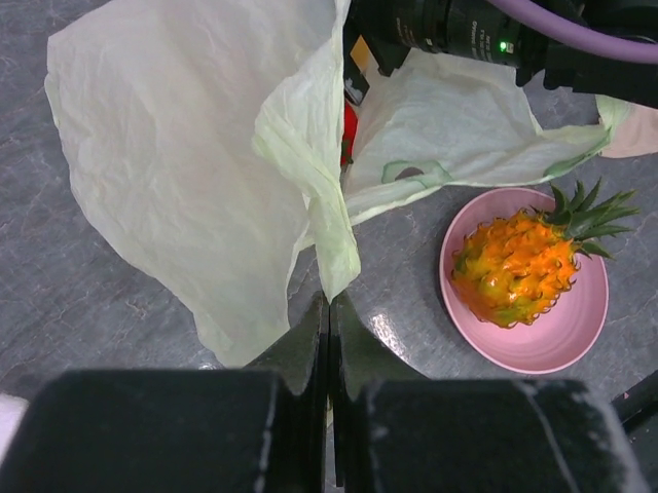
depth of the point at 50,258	37.0 centimetres
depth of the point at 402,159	32.2 centimetres
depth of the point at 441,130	31.8 centimetres
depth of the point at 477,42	24.6 centimetres
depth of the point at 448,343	42.3 centimetres
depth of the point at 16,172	38.0 centimetres
